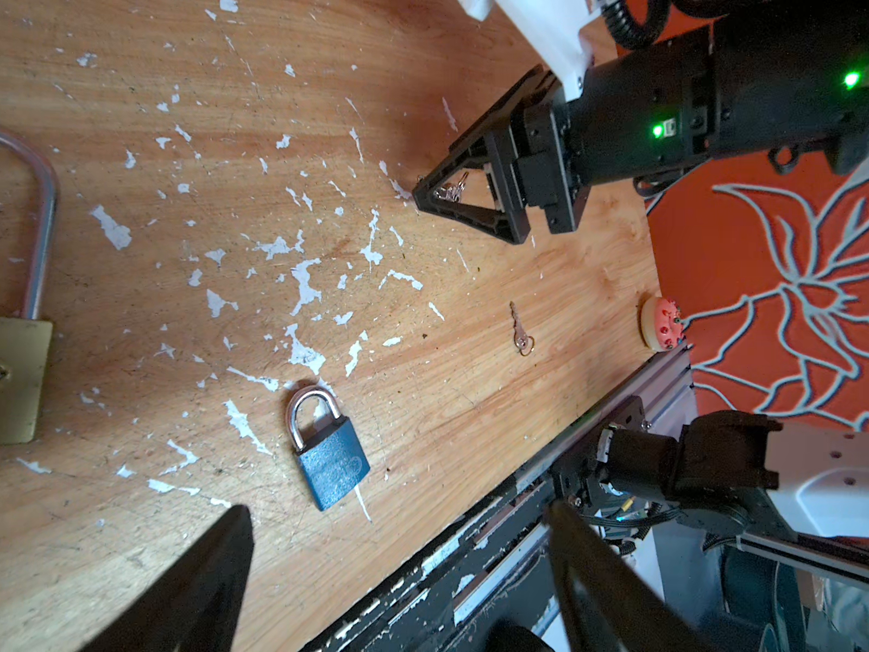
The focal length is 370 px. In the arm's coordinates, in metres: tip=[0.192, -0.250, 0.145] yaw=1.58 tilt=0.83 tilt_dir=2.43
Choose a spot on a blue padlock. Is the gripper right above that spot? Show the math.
Blue padlock: pixel (332, 458)
Spot straight below the gripper: (251, 440)
Offset right in the image ≈ 0.042 m
Offset up in the image ≈ -0.012 m
Image right, in the arm's axes = (cos(yaw), sin(yaw)) = (cos(1.58), sin(1.58)) = (-0.009, 1.000)
Image up, in the arm's axes = (-sin(yaw), cos(yaw)) = (-1.000, -0.009)
Move = offset right * image right + offset up * image up = 0.042 * (-0.009, 1.000) + (-0.012) * (-1.000, -0.009) = (0.012, 0.042) m
New position = tip + move = (0.192, -0.250) + (0.012, 0.042) = (0.204, -0.208) m
Distance to move = sqrt(0.012^2 + 0.042^2) = 0.044 m
Lined up (within 0.02 m)? 0.044 >= 0.02, so no
